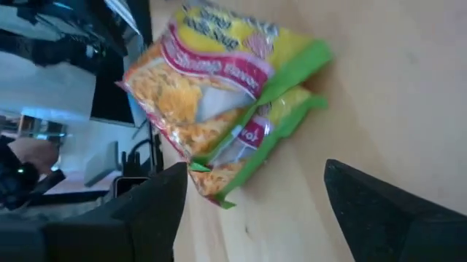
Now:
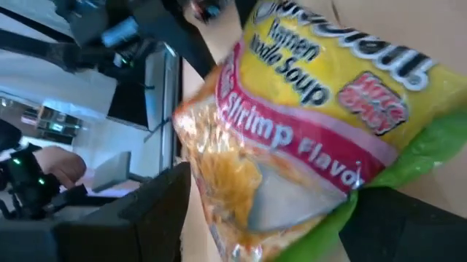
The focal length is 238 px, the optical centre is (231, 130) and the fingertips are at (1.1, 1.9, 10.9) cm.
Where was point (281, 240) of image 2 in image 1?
[215, 125]
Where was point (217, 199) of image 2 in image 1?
[172, 117]
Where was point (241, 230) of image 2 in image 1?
[191, 124]
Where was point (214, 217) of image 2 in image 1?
[171, 128]
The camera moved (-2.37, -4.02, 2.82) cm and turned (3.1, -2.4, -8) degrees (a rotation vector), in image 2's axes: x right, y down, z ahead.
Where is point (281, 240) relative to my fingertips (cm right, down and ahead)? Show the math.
In image 1: (215, 125)
Lens distortion: small
Without the rotation = (215, 125) rotated by (-3.1, 2.4, 8) degrees = (225, 136)
Parallax in y = 136 - 240 = -104 px
Pixels from centre = 136 - 130 = 6 px
Depth = (focal length * move down - pixels from centre * move ahead) / parallax = (238 * (-4.02) - 6 * 2.82) / (-104) = (-956.76 - 16.92) / (-104) = -973.68 / (-104) = 9.4 cm
Right of the camera = (x - centre x) * depth / focal length = (281 - 231) * 9.4 / 238 = 2.0 cm
Down from the camera = (y - centre y) * depth / focal length = (240 - 130) * 9.4 / 238 = 4.3 cm
From the fingertips = (right, down, depth) - fingertips = (2.0, 4.3, 9.4) - (1.1, 1.9, 10.9) = (0.9, 2.4, -1.5) cm
Between the fingers? no
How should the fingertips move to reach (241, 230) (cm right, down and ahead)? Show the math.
In image 1: (191, 124)
Lens distortion: small
Without the rotation = (191, 124) rotated by (-3.1, 2.4, 8) degrees = (201, 132)
Parallax in y = 132 - 230 = -98 px
Pixels from centre = 132 - 130 = 2 px
Depth = (focal length * move down - pixels from centre * move ahead) / parallax = (238 * (-4.02) - 2 * 2.82) / (-98) = (-956.76 - 5.64) / (-98) = -962.4 / (-98) = 9.8 cm
Right of the camera = (x - centre x) * depth / focal length = (241 - 231) * 9.8 / 238 = 0.4 cm
Down from the camera = (y - centre y) * depth / focal length = (230 - 130) * 9.8 / 238 = 4.1 cm
From the fingertips = (right, down, depth) - fingertips = (0.4, 4.1, 9.8) - (1.1, 1.9, 10.9) = (-0.7, 2.2, -1.1) cm
Between the fingers? maybe
